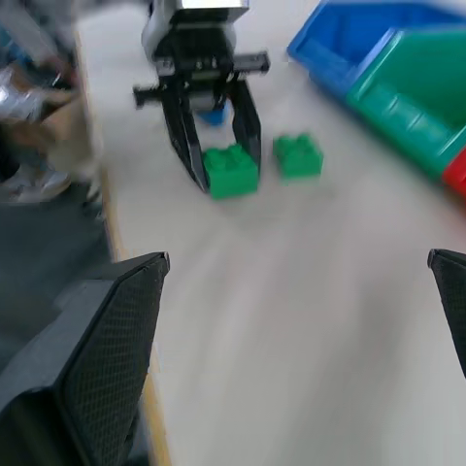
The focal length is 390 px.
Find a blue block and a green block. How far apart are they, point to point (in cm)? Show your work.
Blue block: at (343, 36), depth ≈ 40.2 cm
Green block: at (231, 167), depth ≈ 25.2 cm
Difference across the image ≈ 19.0 cm
Depth difference = 40.2 − 25.2 = 15.0 cm
Distance = √(difference across the image² + depth difference²) = √(19.0² + 15.0²) = 24.2 cm
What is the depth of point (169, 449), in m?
0.144
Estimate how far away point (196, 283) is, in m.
0.204
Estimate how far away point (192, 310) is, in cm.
19.1
